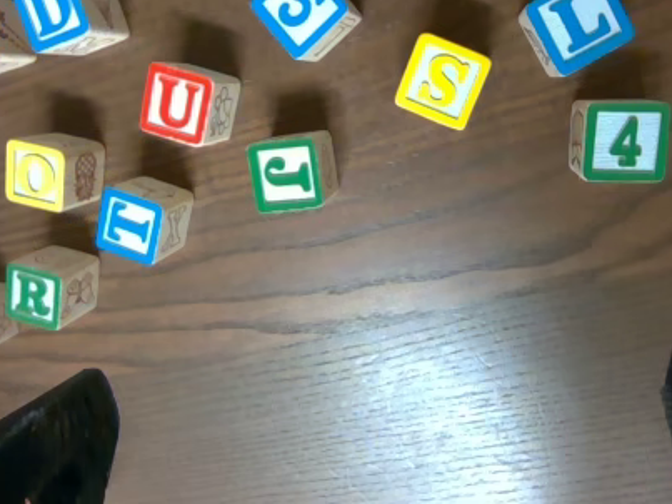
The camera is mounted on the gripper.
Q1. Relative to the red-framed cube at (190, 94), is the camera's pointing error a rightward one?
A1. yes

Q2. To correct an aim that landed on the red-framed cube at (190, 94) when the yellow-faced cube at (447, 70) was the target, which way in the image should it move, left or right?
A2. right

